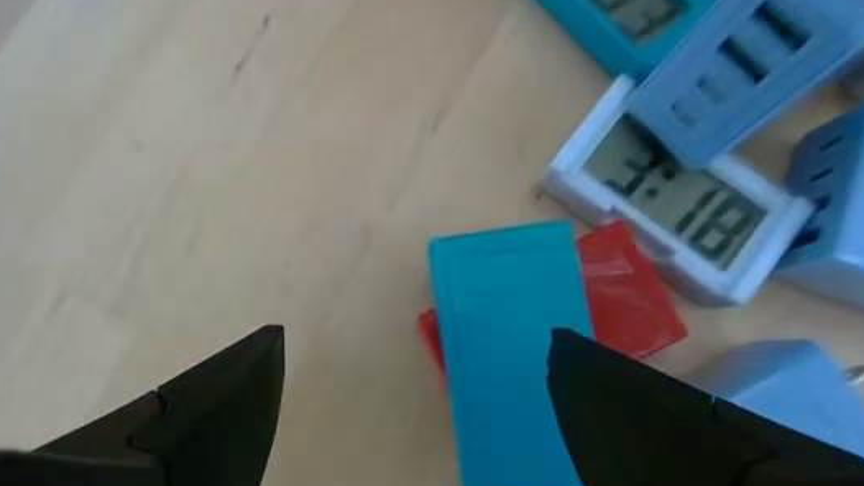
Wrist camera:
Reading the image line by line, starting at the top like a page of text, which of the flat teal block at (508, 358) or the small white clock at (672, 202) comes earlier?
=> The small white clock
Suppose a bug flipped the camera feed horizontally. Would the small white clock at (672, 202) then show up to the left or right of the flat teal block at (508, 358)?
=> Left
If this camera image were flipped horizontally twice, which side of the flat teal block at (508, 358) would the small white clock at (672, 202) be on: left or right?
=> Right
